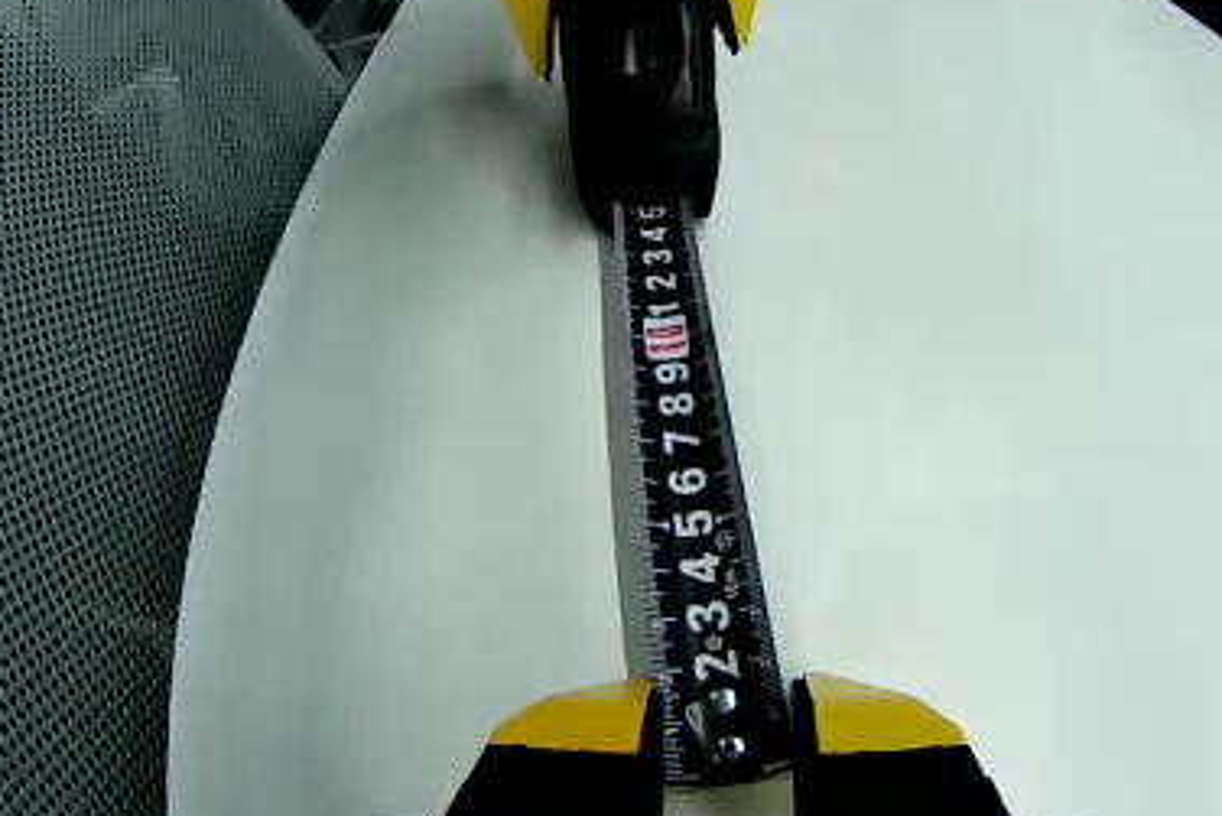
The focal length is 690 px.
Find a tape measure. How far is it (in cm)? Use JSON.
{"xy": [706, 609], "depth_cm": 12.2}
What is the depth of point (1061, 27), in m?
0.330
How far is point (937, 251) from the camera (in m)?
0.205
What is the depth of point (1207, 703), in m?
0.114
